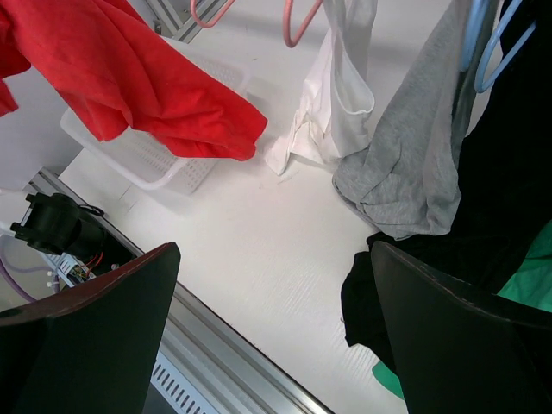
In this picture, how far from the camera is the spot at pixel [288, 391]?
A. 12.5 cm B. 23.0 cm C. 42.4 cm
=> C
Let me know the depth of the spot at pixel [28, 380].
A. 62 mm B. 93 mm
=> A
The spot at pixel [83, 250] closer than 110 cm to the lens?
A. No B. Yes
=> B
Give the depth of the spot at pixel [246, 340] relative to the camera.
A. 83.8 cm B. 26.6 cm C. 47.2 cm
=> C
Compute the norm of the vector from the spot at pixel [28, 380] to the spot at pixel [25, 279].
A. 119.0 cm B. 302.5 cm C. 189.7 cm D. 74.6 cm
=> D
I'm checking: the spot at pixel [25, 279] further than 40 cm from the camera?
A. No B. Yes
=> B
